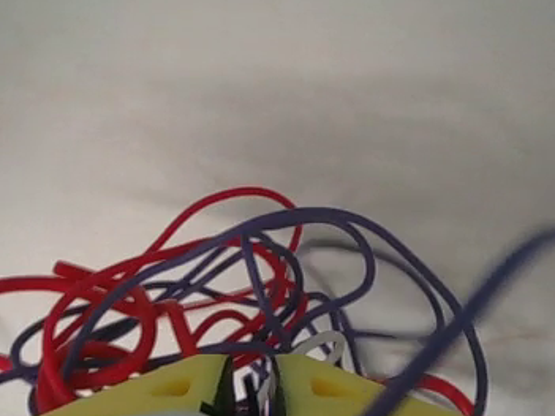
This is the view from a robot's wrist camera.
lens-to-point column 168, row 187 distance:
17.8 cm
point column 329, row 332 z-depth:
15.6 cm
lens-to-point column 426, row 412 distance:
7.6 cm
point column 163, row 16 depth estimate:
17.5 cm
point column 15, row 223 to point column 538, row 75 depth separation:
6.1 cm
point column 467, row 68 observed depth:
14.5 cm
